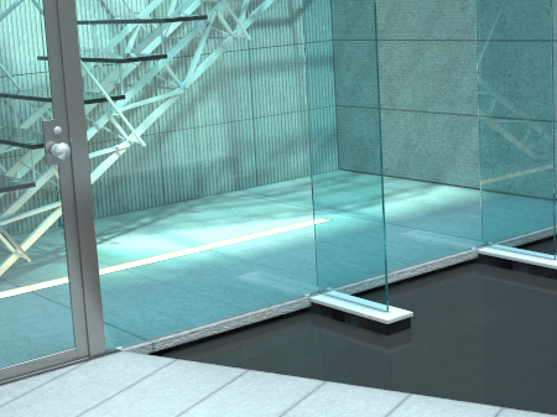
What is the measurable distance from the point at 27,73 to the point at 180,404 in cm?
112

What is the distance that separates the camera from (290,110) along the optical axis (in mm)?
4043

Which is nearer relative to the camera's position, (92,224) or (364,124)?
(92,224)

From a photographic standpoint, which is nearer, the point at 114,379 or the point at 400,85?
the point at 114,379

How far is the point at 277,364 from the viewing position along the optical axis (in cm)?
366

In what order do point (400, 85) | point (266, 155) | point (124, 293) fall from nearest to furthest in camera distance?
point (124, 293) → point (266, 155) → point (400, 85)

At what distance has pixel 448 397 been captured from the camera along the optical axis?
10.8 feet

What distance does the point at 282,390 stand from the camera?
326 centimetres

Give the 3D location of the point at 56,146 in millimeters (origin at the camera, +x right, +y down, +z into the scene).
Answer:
(-700, -195, 3422)

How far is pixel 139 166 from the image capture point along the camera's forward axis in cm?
366

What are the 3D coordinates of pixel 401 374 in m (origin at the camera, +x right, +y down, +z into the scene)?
(0.39, 0.52, 3.51)

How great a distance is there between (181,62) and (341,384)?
1219 mm

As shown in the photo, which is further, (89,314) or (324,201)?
(324,201)

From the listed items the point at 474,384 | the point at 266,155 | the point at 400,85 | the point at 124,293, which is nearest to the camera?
the point at 474,384

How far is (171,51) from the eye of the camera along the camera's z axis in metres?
3.68

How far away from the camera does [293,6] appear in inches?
157

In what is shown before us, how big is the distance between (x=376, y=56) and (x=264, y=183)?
63cm

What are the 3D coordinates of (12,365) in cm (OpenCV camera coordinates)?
(-84, 50, 346)

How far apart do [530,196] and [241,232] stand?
1308mm

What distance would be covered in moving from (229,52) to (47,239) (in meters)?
0.93

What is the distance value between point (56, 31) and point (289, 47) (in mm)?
946

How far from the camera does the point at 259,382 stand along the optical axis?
3329mm

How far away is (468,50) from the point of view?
4.60 m
